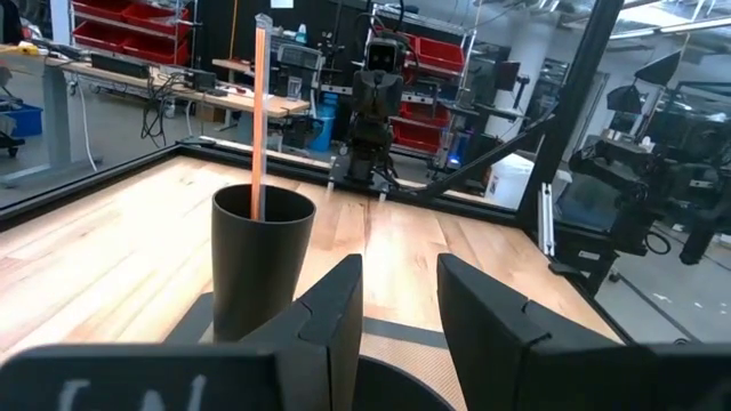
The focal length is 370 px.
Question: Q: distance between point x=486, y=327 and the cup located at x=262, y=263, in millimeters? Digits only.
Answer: 215

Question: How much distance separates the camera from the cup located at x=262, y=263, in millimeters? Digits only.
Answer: 262

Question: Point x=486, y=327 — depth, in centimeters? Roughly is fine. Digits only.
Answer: 7

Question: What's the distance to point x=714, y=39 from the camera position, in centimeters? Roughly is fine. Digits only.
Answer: 388

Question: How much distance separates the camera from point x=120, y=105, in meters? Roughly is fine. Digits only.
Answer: 4.01

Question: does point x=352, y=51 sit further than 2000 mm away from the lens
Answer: yes

